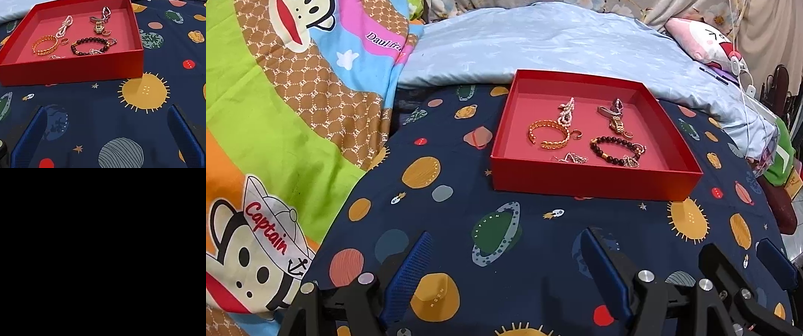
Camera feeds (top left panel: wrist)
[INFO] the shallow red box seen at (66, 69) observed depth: 24.2 cm
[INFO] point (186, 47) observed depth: 28.1 cm
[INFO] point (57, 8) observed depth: 40.9 cm
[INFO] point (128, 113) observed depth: 21.8 cm
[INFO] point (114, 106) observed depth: 22.7 cm
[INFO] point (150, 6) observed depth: 39.4 cm
